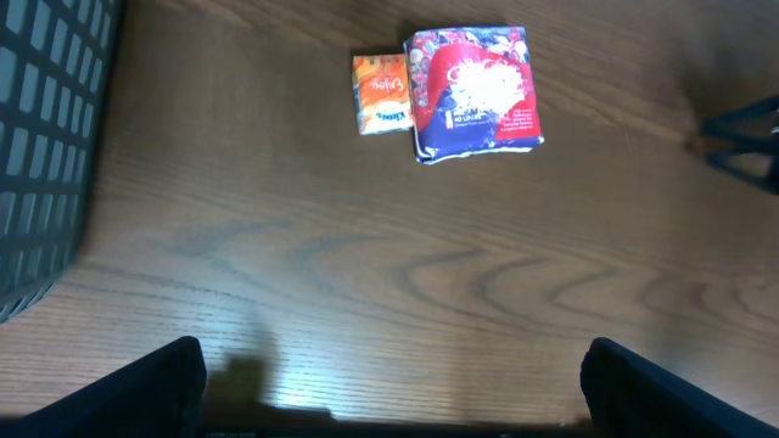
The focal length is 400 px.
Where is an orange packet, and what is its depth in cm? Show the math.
Position in the image: (380, 73)
Edge pixels: (377, 56), (385, 131)
Size in pixels = sqrt((385 - 377)**2 + (131 - 56)**2) = 75 px
True size ~ 7.4 cm
Distance from the camera = focal length * true size / size in pixels = 400 * 7.4 / 75 = 39.5 cm
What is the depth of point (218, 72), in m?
0.383
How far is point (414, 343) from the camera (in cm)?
43.7
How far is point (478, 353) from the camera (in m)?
0.457
